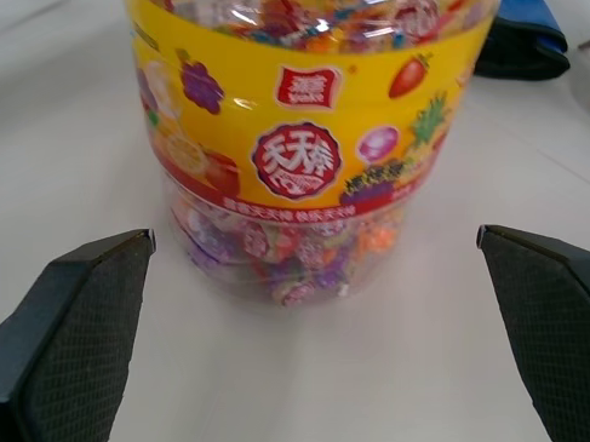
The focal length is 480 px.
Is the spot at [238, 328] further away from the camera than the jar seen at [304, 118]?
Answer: yes
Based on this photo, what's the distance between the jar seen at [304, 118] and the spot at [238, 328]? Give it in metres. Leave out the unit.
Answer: 0.128
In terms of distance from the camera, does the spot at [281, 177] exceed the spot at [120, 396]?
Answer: yes
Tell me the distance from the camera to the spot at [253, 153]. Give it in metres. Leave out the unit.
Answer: 0.164
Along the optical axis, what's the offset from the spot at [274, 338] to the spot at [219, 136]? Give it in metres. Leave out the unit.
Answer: -0.074
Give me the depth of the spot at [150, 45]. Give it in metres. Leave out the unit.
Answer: 0.158
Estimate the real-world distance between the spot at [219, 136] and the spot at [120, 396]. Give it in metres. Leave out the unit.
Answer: 0.101
